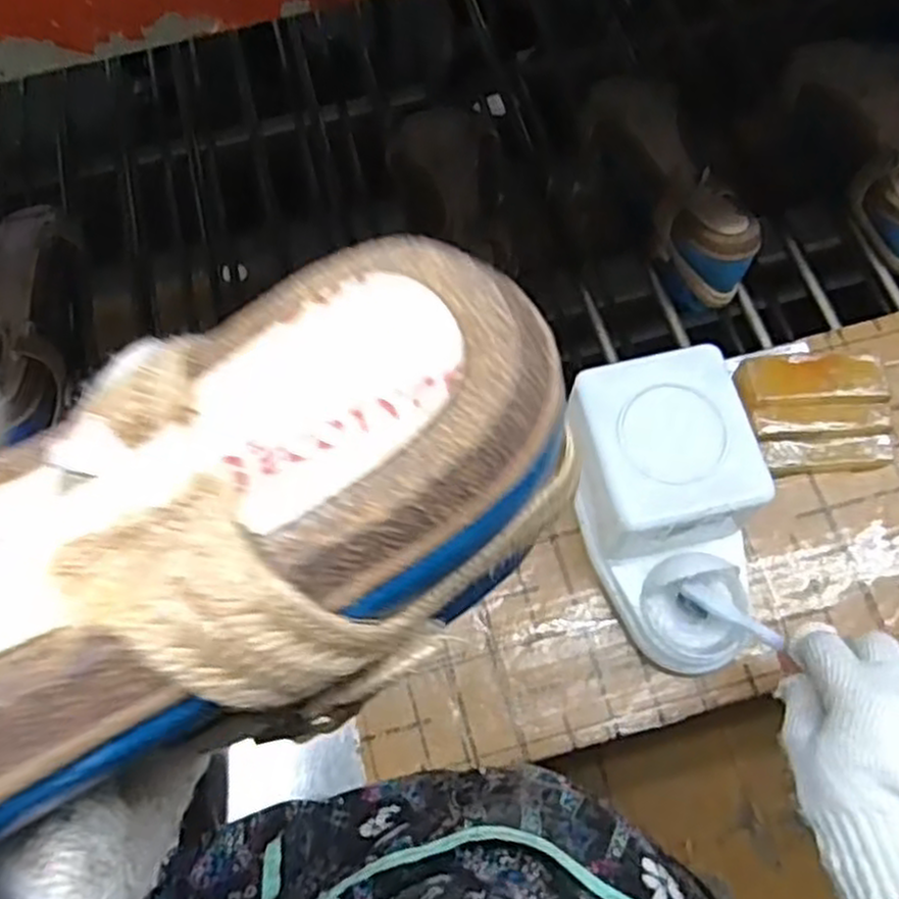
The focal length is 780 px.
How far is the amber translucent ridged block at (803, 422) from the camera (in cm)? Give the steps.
Endpoints: (738, 394), (890, 394)
True size ≈ 10.9 cm
Size in pixels = 890 − 738 = 152 px
Distance = focal length × true size ÷ size in pixels = 780 × 10.9 ÷ 152 = 55.9 cm
